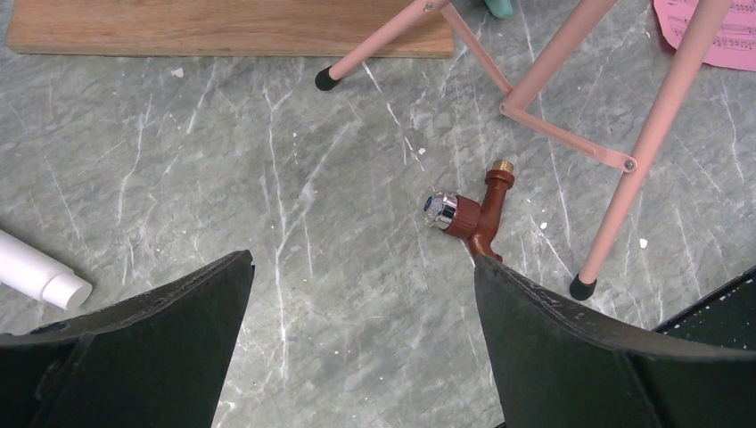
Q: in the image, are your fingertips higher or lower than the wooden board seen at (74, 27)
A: lower
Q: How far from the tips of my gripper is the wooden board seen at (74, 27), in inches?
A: 16.6
